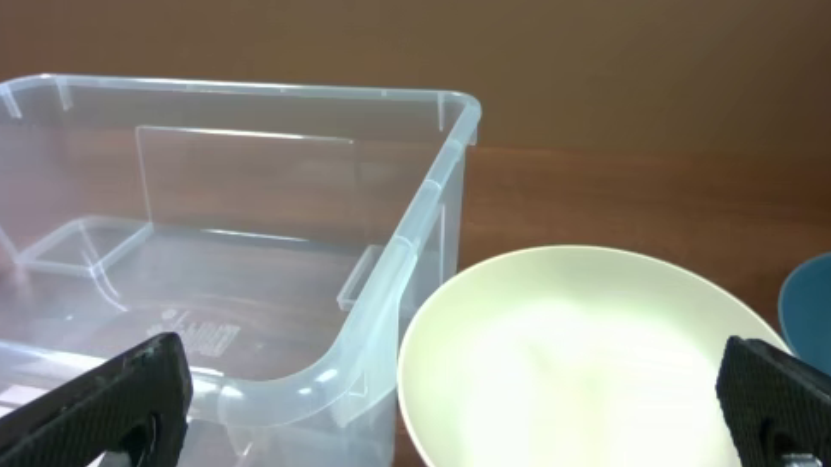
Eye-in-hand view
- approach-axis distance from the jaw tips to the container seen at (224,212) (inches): 13.0
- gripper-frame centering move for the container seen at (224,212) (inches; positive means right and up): [-8.1, -6.4]
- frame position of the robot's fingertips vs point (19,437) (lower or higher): higher
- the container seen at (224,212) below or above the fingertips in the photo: above
